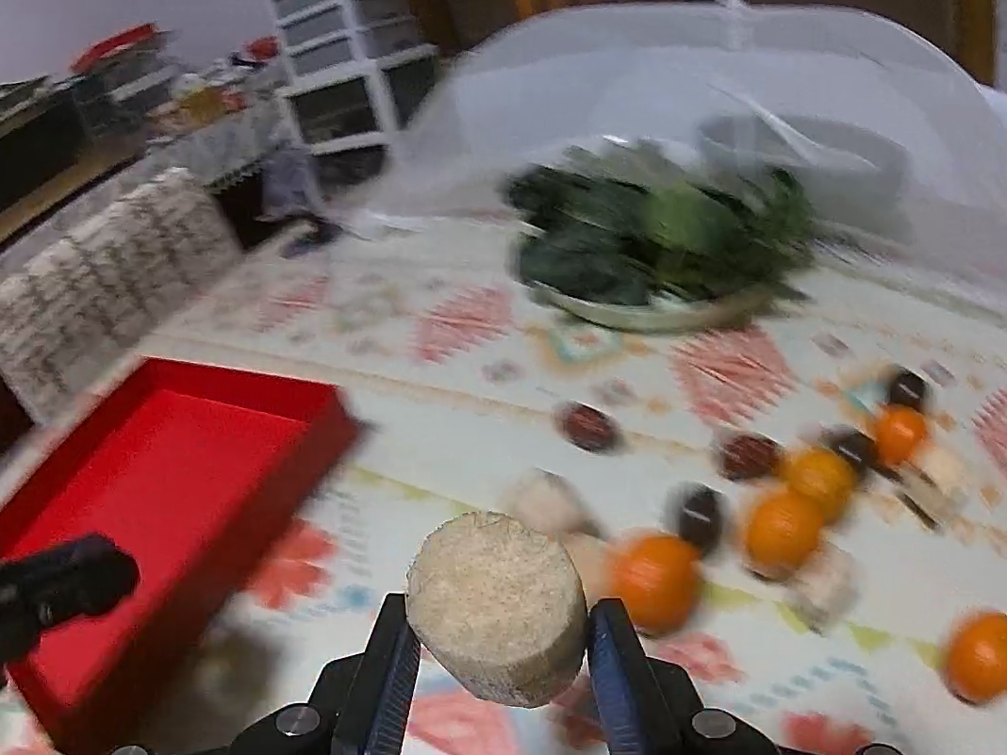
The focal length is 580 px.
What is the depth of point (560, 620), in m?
0.103
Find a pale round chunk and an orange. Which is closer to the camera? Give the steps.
Pale round chunk: pixel (494, 591), depth ≈ 10.8 cm
Orange: pixel (656, 569), depth ≈ 18.8 cm
Compare the depths: 10.8 < 18.8
Answer: pale round chunk
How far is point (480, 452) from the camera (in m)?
0.294
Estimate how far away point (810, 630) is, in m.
0.191
